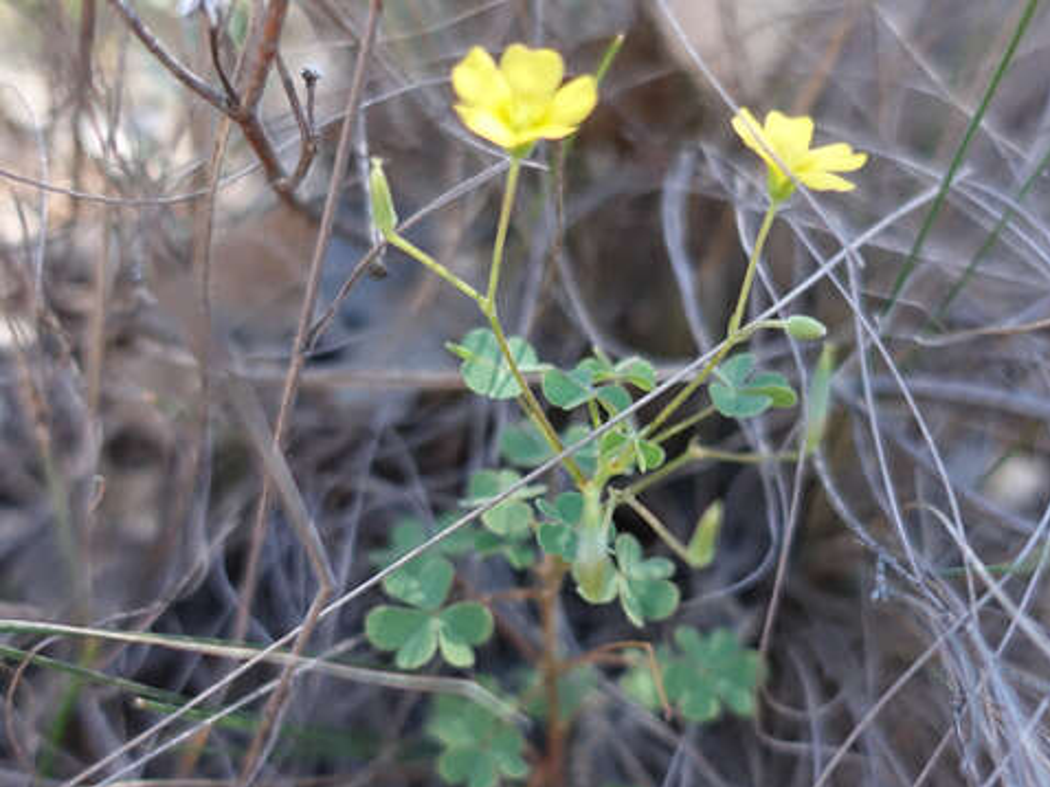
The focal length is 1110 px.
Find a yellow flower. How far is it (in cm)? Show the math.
Position in the image: (521, 97)
Edges: (453, 89), (594, 104)
Span in pixels = √((594 - 453)² + (104 - 89)²) = 142 px
Real span ≈ 1.3 cm
Depth = focal length × real span / span in pixels = 1110 × 1.3 / 142 = 10.2 cm
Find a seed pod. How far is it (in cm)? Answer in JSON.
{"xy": [381, 201], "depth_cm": 10.2}
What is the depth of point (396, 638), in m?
0.13
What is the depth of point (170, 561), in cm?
15.2
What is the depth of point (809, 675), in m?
0.15
